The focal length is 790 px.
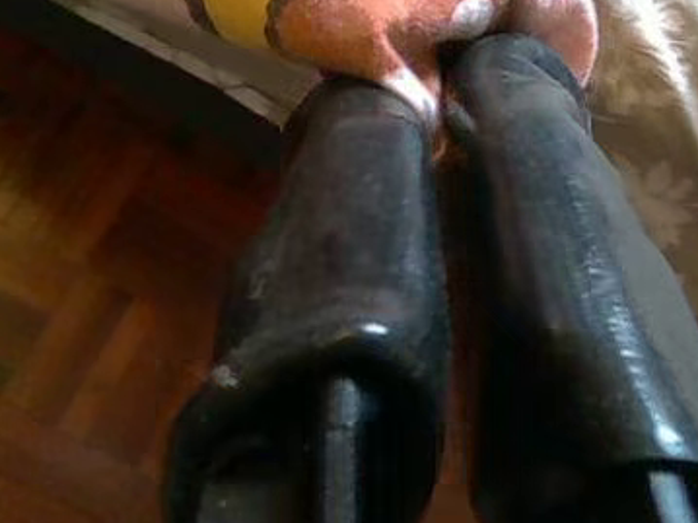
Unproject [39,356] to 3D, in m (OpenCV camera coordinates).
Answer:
(-0.272, 0.082, 0.708)

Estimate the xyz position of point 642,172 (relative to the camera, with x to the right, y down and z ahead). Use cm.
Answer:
(16.8, -5.1, 43.4)

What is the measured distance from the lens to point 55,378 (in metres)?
0.708

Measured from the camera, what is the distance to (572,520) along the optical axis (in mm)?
73

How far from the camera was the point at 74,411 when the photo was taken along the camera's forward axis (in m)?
0.708

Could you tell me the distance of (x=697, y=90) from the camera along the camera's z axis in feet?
1.269

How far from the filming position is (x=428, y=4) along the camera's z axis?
0.235 feet

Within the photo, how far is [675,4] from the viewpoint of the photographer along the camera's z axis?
0.376 m

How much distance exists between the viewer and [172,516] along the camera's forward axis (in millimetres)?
72

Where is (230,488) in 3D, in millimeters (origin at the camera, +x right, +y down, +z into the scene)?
(-10, 20, 70)

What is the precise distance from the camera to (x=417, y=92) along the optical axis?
70 mm

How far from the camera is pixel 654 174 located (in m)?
0.432
